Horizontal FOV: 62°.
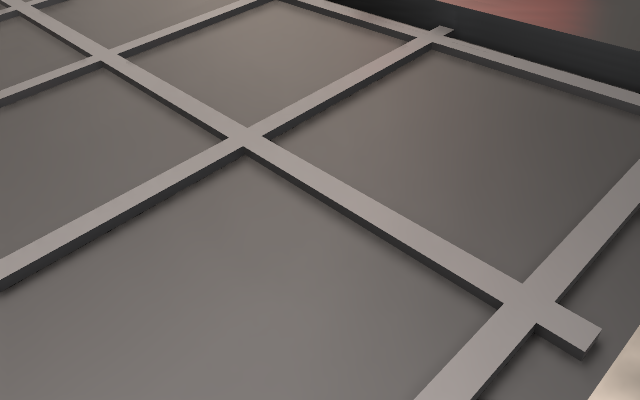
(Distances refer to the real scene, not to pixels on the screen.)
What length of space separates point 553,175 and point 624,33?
16.0 cm

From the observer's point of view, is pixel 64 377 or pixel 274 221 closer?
pixel 64 377

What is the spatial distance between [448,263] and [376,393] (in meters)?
0.077

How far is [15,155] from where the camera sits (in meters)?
0.389

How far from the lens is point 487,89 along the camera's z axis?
0.413 meters

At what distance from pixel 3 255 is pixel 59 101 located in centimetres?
18.6

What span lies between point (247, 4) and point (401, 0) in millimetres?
170

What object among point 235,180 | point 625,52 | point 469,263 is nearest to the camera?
point 469,263

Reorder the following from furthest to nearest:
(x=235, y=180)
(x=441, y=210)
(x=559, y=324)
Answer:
(x=235, y=180)
(x=441, y=210)
(x=559, y=324)

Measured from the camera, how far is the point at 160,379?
23.8 centimetres

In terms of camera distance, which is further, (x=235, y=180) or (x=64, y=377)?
(x=235, y=180)

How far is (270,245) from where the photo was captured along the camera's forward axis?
0.298 m

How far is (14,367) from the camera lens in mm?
248

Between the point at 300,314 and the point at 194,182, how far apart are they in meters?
0.131

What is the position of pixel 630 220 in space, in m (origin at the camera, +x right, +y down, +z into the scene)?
(0.171, 0.011, 0.292)

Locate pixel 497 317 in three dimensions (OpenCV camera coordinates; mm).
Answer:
(80, 53, 240)

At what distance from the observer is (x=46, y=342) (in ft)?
0.846

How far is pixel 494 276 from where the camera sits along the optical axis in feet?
0.849

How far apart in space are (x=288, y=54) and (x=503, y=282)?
1.023ft

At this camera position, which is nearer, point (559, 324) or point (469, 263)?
point (559, 324)

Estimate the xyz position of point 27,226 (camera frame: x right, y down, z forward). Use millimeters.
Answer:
(-179, 16, 326)

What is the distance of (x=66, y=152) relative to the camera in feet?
1.270

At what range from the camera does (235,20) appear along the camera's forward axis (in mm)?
560
